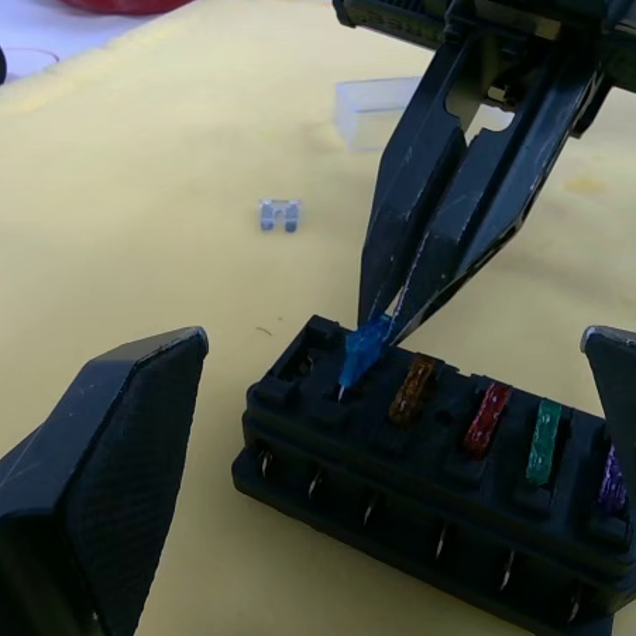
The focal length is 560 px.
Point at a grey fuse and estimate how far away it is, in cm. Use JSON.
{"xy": [279, 219], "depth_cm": 23.9}
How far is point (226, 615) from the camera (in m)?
0.125
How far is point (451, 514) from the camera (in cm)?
12.0
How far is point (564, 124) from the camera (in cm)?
12.4
